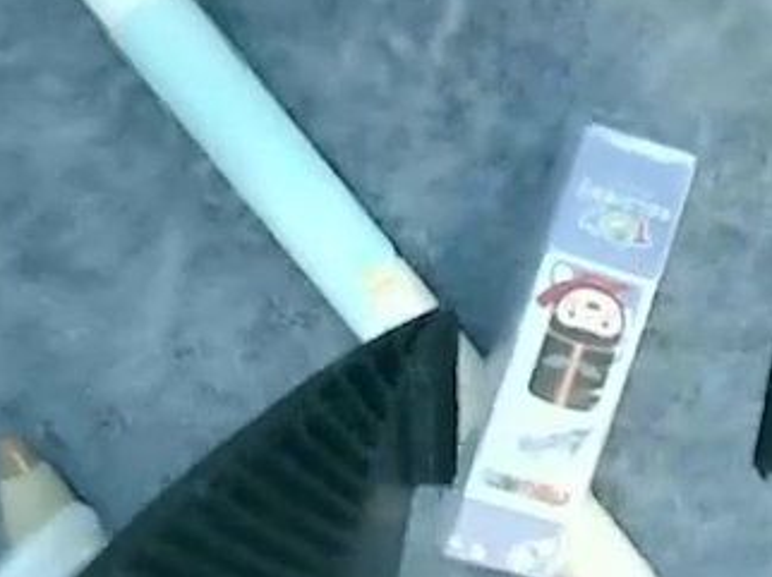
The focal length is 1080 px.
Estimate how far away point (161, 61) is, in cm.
15.0
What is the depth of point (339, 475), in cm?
10.0
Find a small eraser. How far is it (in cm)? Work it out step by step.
Pixel: (571, 348)
Endpoints: (498, 567), (640, 140)
Size in the image = sqrt((640 - 498)^2 + (567 - 140)^2) = 450 px
Actual size ≈ 5.9 cm
Distance = focal length * actual size / size in the image = 1080 * 5.9 / 450 = 14.2 cm
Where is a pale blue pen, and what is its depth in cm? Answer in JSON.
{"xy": [149, 17], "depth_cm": 14.9}
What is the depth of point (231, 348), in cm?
17.0
